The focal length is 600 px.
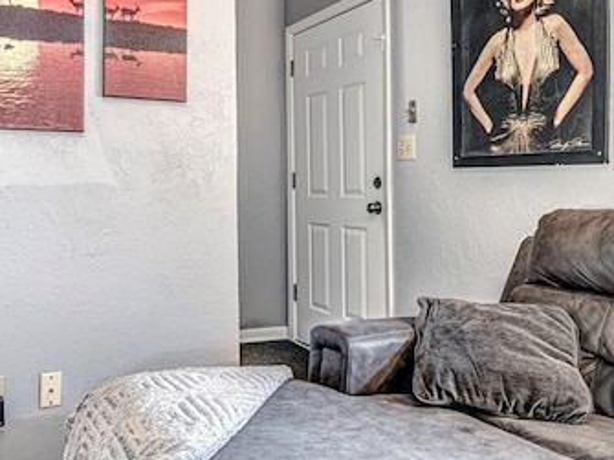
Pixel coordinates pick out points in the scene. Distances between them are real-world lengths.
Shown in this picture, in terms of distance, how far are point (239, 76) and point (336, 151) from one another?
83 cm

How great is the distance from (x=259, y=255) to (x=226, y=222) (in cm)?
173

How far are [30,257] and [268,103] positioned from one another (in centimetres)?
237

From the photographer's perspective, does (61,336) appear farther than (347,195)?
No

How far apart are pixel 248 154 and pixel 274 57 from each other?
0.68 meters

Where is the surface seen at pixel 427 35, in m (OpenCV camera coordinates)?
(0.56, -0.92, 2.91)

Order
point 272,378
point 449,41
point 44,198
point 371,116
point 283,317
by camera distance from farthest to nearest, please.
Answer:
point 283,317
point 371,116
point 449,41
point 44,198
point 272,378

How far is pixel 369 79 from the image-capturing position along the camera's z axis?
3279 millimetres

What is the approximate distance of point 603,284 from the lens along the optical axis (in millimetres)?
1821

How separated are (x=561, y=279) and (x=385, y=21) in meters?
1.74

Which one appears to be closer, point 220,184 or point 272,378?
point 272,378

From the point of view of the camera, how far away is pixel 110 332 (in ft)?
6.68

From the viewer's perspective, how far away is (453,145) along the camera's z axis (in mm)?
2812

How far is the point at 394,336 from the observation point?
177 centimetres

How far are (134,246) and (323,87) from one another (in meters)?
1.94

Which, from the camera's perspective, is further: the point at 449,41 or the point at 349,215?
the point at 349,215

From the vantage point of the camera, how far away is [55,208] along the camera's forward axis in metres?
1.90

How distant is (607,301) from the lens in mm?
1812

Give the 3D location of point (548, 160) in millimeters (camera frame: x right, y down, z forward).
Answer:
(879, -267, 2412)

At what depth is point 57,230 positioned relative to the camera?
6.27 ft

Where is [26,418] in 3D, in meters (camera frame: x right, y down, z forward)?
(-0.91, 0.62, 1.90)

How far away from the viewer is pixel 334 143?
3.56 metres

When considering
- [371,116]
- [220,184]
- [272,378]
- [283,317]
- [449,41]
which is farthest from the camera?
[283,317]
